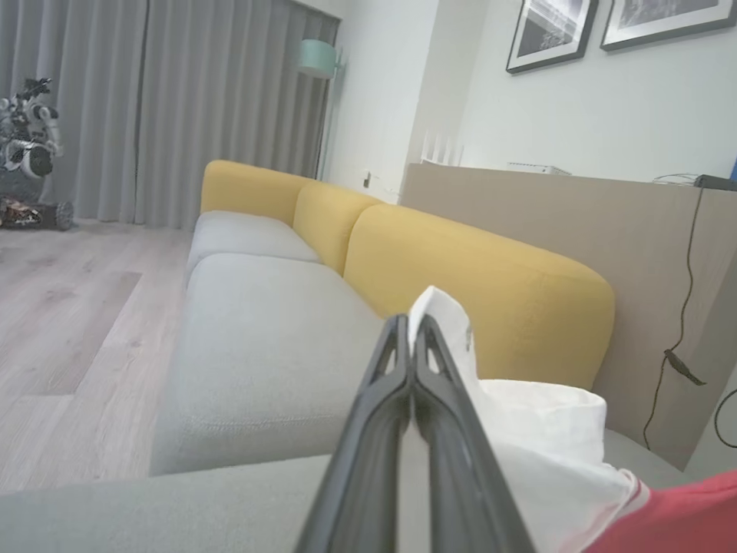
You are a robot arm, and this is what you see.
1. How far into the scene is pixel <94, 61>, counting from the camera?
About 295.1 centimetres
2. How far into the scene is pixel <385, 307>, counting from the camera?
About 130.1 centimetres
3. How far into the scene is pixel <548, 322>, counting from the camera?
About 73.0 centimetres
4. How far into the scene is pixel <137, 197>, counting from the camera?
About 328.6 centimetres
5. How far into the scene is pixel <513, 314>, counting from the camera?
About 75.5 centimetres
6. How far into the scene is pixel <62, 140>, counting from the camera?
About 300.4 centimetres
